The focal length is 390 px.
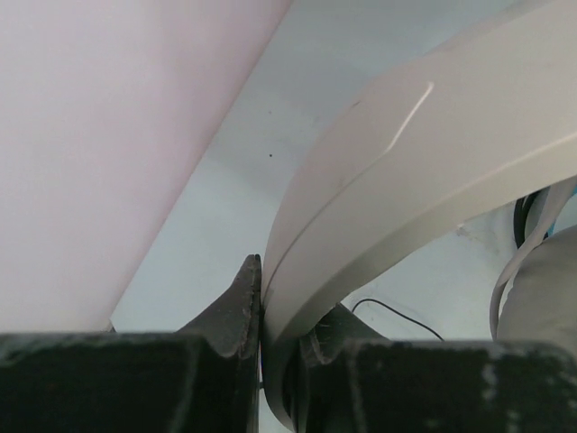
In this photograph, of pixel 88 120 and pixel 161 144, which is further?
pixel 161 144

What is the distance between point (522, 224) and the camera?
387 millimetres

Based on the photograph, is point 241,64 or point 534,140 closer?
point 534,140

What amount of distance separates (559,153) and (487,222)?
403 millimetres

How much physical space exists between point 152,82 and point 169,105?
45 mm

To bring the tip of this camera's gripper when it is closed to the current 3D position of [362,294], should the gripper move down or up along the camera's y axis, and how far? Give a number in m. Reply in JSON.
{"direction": "down", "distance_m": 0.079}

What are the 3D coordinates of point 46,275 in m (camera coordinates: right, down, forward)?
(-0.395, 0.096, 0.626)

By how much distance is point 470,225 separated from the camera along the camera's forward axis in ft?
1.405

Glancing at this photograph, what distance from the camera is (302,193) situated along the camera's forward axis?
96mm

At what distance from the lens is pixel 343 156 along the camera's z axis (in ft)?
0.290

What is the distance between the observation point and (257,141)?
626 mm

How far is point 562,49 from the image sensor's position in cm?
6.5

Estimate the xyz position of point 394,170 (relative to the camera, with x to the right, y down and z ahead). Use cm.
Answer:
(2.0, -0.9, 7.3)

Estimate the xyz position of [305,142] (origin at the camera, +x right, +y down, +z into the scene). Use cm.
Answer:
(2.4, -10.8, 57.2)

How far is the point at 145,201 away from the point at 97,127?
0.161m

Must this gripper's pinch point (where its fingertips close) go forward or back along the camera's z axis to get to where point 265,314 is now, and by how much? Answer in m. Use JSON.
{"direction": "back", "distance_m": 0.060}

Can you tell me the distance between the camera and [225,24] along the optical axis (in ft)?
1.948

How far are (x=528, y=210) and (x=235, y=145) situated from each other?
437 millimetres

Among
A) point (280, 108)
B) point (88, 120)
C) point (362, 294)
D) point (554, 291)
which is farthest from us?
point (280, 108)

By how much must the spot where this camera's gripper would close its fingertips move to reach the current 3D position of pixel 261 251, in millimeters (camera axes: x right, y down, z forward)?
(-37, 34, 430)

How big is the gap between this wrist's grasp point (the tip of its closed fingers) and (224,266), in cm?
47.9

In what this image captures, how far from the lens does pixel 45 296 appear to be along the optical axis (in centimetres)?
64.5

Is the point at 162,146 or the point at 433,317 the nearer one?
the point at 433,317

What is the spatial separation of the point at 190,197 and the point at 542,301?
23.71 inches

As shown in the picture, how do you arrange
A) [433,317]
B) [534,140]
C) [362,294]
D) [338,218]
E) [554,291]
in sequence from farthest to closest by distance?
[362,294]
[433,317]
[554,291]
[338,218]
[534,140]

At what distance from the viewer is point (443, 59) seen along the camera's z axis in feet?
0.257

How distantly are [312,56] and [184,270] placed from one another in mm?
406
